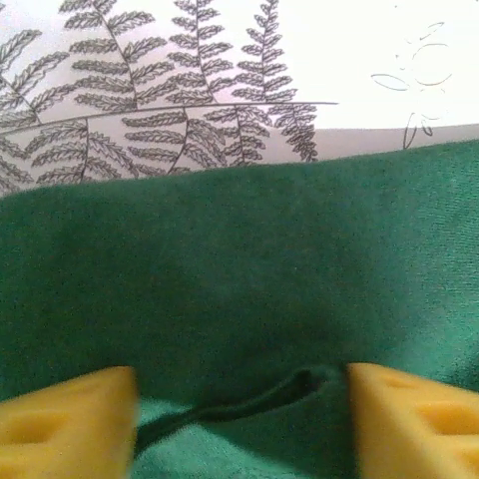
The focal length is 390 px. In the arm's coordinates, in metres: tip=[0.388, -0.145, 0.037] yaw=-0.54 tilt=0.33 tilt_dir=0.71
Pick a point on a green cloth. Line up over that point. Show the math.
Green cloth: pixel (237, 283)
Spot straight below the gripper: (237, 371)
Offset right in the picture ≈ 0.000 m
Offset up in the picture ≈ 0.023 m
Picture right, in the arm's axes = (cos(yaw), sin(yaw)) = (cos(-0.54), sin(-0.54)) = (0.858, -0.514)
Picture up, in the arm's axes = (-sin(yaw), cos(yaw)) = (0.514, 0.858)
Move = offset right × picture right + offset up × picture up = 0.000 × (0.858, -0.514) + 0.023 × (0.514, 0.858) = (0.012, 0.020) m
New position = tip + move = (0.388, -0.145) + (0.012, 0.020) = (0.400, -0.125) m
Distance to move = √(0.012² + 0.020²) = 0.023 m
Already lined up (within 0.02 m)? 0.023 ≥ 0.02, so no
